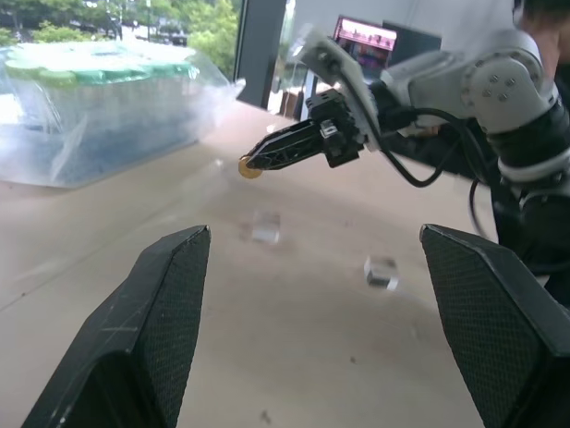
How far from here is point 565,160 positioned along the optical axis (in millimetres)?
287

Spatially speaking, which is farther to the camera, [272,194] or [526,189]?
[272,194]

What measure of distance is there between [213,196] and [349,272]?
0.190 metres

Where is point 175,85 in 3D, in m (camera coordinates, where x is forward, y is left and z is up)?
(0.476, 0.144, 0.169)

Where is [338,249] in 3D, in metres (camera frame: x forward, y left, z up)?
(0.403, -0.059, -0.039)

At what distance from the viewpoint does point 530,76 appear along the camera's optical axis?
10.30 inches

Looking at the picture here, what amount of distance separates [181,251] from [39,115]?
386mm

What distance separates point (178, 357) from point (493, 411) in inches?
2.42

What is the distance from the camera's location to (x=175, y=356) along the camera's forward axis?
71 millimetres

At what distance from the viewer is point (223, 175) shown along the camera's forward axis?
50.1 centimetres

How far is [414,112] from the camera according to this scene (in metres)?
0.301

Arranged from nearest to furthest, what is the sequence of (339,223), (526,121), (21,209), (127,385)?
(127,385) < (526,121) < (21,209) < (339,223)

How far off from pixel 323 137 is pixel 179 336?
0.252 m

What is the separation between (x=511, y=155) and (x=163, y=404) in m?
0.330

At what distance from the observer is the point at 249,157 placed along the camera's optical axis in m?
0.327

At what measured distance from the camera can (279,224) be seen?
39.9 cm

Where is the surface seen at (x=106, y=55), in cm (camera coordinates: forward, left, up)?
(44.6, 22.1, 19.7)

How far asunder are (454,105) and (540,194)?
110 mm

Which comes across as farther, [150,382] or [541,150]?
[541,150]

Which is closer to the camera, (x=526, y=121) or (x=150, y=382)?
(x=150, y=382)

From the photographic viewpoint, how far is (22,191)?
378 mm

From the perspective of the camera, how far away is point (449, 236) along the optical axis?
0.086 metres

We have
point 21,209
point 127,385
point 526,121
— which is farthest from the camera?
point 21,209
